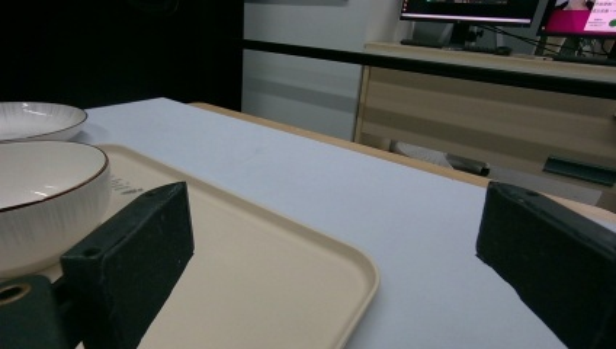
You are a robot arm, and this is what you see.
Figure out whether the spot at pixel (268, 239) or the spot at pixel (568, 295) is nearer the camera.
the spot at pixel (568, 295)
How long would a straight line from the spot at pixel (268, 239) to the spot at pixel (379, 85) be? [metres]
approx. 1.31 m
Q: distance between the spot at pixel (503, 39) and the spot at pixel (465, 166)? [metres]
approx. 0.71 m
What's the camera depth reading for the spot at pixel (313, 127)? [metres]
approx. 1.68 m
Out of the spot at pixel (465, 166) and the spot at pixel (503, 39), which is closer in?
the spot at pixel (503, 39)
